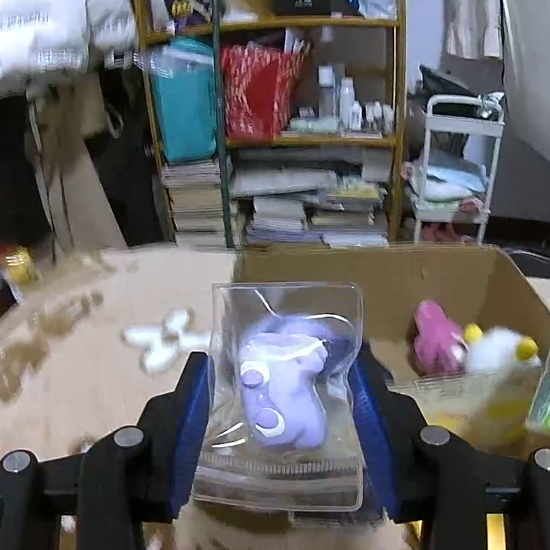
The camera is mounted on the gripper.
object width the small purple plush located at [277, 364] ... 2.4 centimetres.
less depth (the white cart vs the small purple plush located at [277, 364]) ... The small purple plush.
